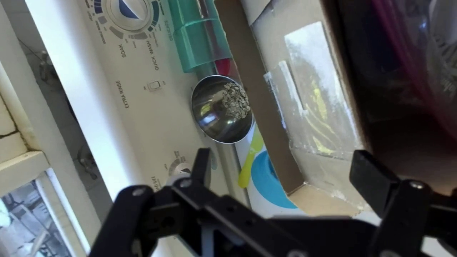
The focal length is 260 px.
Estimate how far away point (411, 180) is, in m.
0.118
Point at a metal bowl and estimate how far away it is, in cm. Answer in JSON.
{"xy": [227, 130], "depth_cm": 46.2}
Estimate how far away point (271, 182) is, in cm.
47.3
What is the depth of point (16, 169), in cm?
46.9
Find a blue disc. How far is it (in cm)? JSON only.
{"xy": [265, 180], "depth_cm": 48.1}
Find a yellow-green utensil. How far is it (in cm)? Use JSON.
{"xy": [256, 143], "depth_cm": 49.8}
